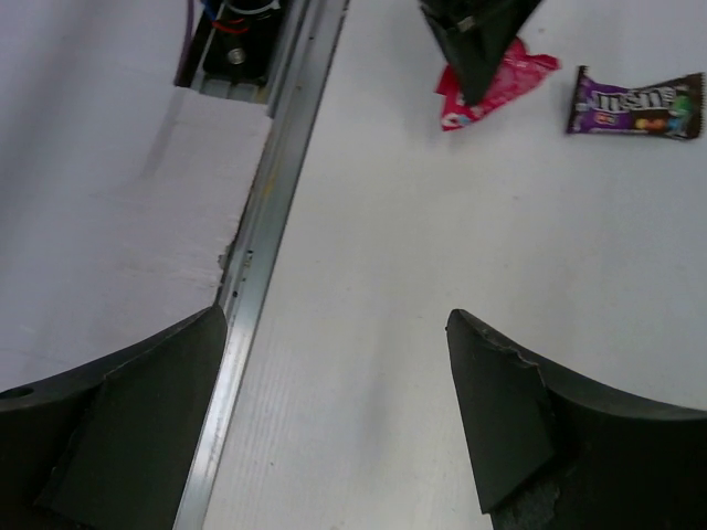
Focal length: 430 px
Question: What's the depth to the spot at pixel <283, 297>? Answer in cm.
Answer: ~37.8 centimetres

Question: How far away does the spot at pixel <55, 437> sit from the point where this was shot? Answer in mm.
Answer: ~66 millimetres

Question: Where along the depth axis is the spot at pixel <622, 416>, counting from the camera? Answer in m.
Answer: ~0.060 metres

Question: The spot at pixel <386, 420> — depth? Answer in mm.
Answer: ~346 millimetres

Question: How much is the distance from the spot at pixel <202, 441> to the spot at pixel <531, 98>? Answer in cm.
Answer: ~43.9 centimetres

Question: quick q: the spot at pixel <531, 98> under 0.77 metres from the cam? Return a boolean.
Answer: True

